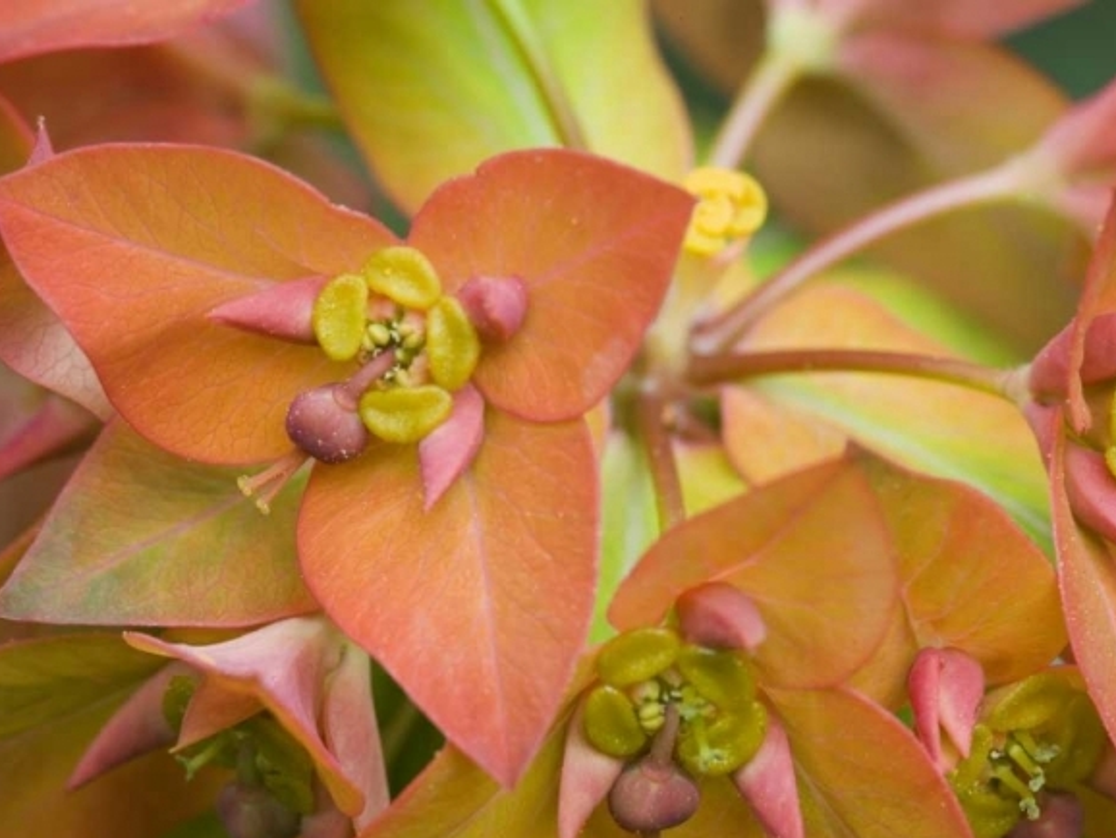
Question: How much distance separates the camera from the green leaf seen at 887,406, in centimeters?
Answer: 13.5 centimeters.

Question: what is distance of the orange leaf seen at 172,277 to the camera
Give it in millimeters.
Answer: 106 millimeters.

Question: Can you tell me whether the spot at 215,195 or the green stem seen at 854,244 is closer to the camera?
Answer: The spot at 215,195.

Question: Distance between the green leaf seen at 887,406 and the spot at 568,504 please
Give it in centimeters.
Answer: 3.5 centimeters.

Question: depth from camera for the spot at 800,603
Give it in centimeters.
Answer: 10.1 centimeters.

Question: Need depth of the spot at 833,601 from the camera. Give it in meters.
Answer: 0.100 meters.

